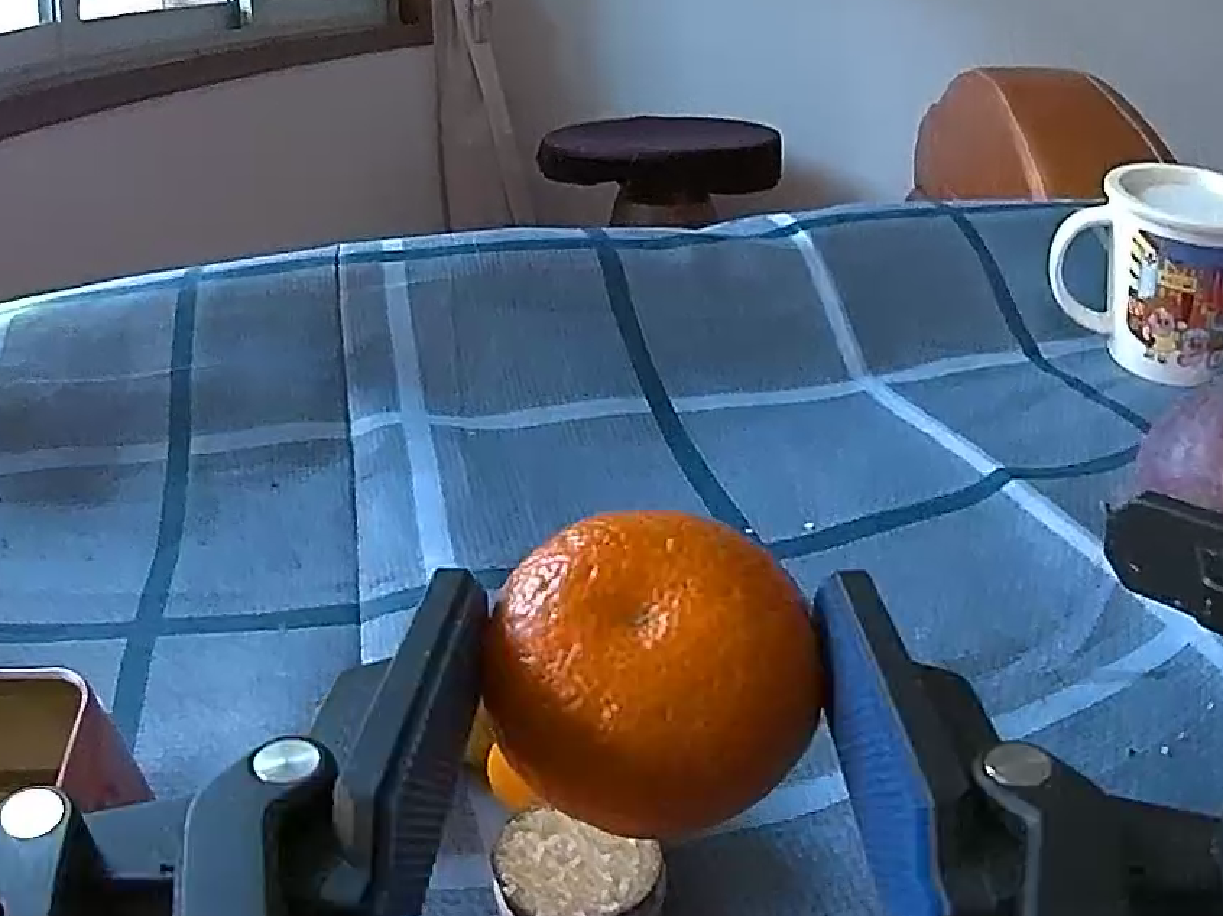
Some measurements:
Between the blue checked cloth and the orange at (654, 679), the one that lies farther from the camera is the blue checked cloth.
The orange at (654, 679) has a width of 42 mm.
